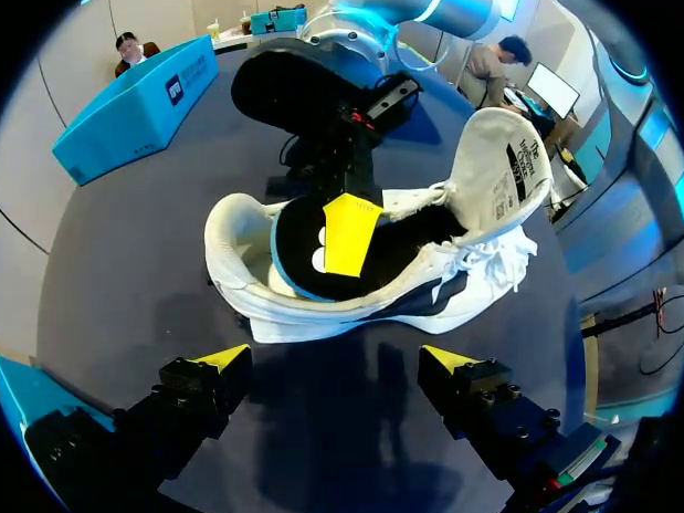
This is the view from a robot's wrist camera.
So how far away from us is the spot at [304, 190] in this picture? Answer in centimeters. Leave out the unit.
25.3
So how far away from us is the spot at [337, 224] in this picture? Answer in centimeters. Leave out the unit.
10.7
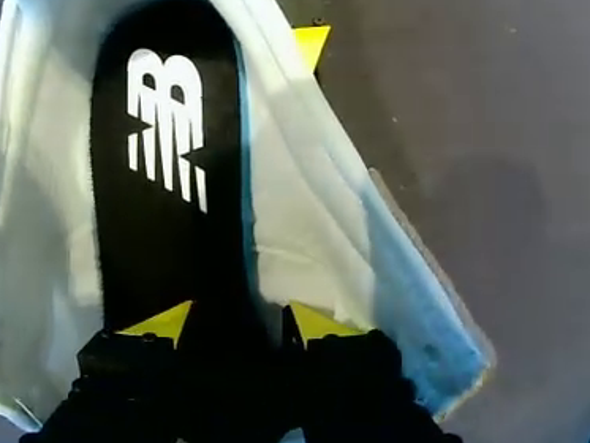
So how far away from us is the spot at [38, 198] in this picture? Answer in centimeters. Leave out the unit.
8.0
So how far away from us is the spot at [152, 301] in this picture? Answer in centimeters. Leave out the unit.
11.2
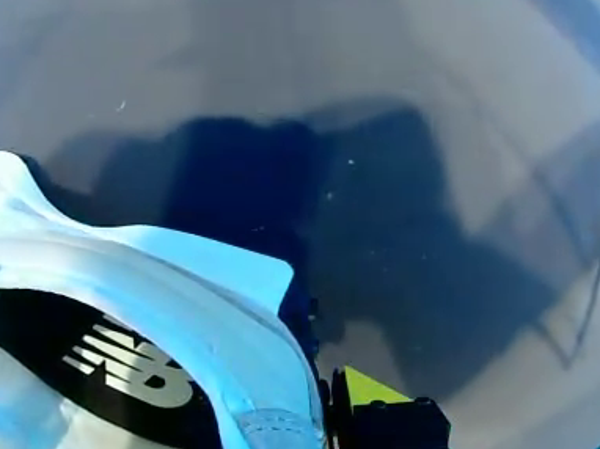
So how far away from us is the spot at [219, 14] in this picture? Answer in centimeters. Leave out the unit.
14.4
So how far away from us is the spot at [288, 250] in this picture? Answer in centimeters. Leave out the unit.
15.7
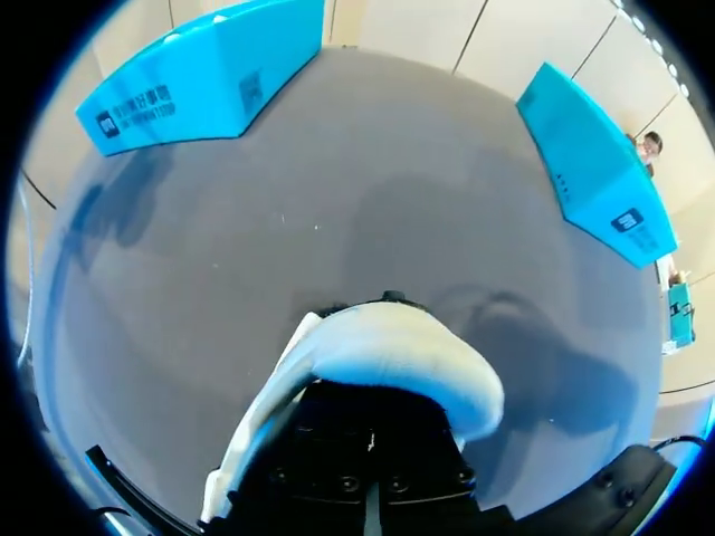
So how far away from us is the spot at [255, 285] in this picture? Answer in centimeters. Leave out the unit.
15.3
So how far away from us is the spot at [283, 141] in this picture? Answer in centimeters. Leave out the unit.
19.6
